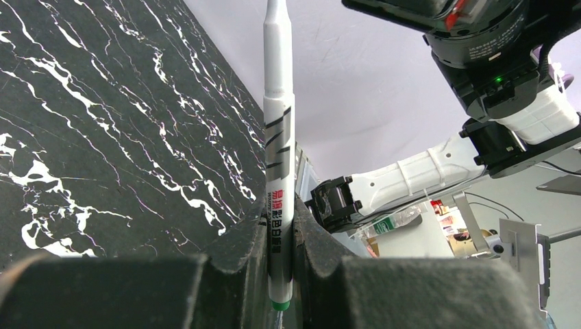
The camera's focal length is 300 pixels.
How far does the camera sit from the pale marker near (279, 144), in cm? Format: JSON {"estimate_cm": 9.4}
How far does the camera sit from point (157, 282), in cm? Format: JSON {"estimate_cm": 3.2}
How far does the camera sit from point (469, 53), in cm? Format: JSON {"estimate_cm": 18.7}
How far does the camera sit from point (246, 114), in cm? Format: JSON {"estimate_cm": 63.8}
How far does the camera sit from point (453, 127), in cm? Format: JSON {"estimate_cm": 72.4}
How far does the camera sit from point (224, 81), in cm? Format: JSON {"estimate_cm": 61.3}
